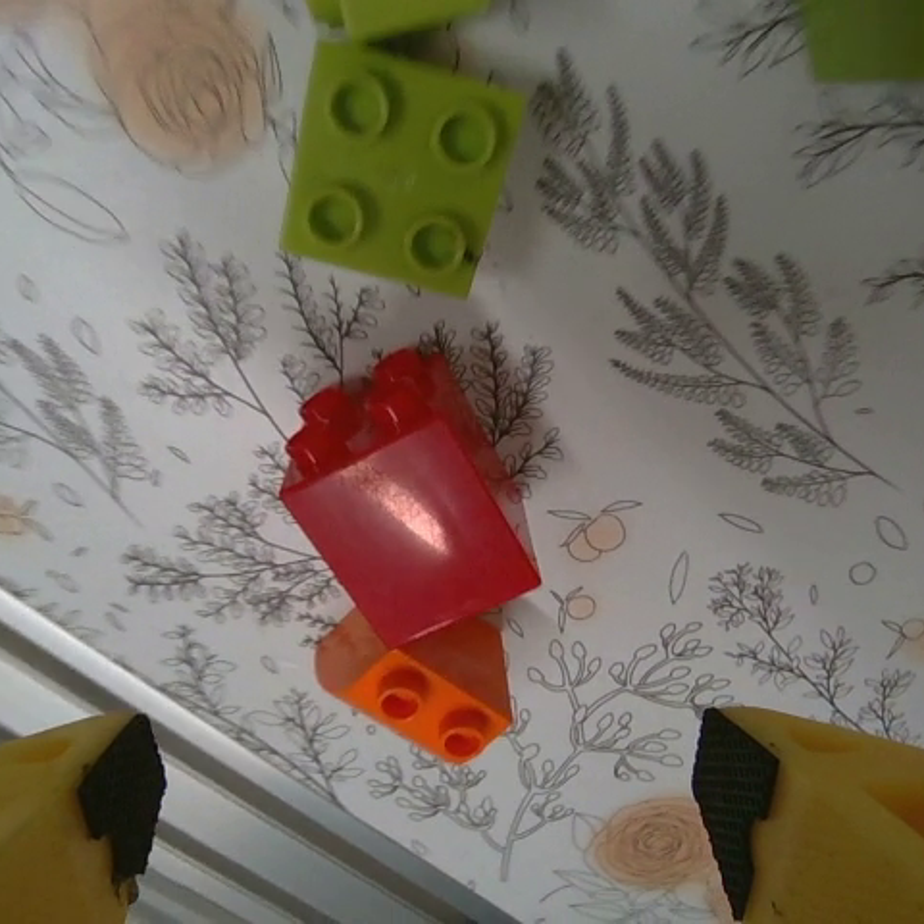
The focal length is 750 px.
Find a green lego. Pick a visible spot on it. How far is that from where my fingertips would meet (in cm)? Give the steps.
Where the fingertips would meet: at (429, 747), depth ~ 9.3 cm
Green lego: at (399, 172), depth ~ 11.2 cm
Forward = object depth - fingertip depth = 11.2 - 9.3 = 1.9 cm
Right of the fingertips ~ -0.4 cm
Down from the fingertips ~ -7.9 cm
Straight-line distance = sqrt(forward**2 + right**2 + down**2) = sqrt(1.9**2 + (-0.4)**2 + (-7.9)**2) = 8.1 cm
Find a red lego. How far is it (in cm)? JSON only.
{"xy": [410, 509], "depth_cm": 12.5}
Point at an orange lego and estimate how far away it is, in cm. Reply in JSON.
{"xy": [424, 699], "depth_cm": 14.8}
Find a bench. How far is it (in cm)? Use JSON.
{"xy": [799, 443], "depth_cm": 15.5}
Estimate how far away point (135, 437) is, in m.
0.154
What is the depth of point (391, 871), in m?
0.216
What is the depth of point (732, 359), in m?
0.146
